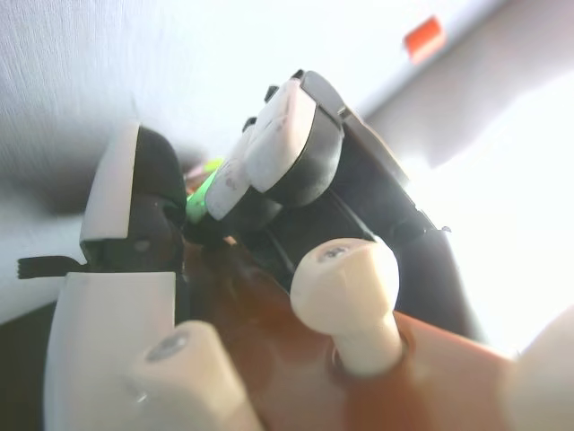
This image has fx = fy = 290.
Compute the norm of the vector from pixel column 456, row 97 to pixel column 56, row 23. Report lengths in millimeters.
370 mm
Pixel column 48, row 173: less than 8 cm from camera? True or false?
False
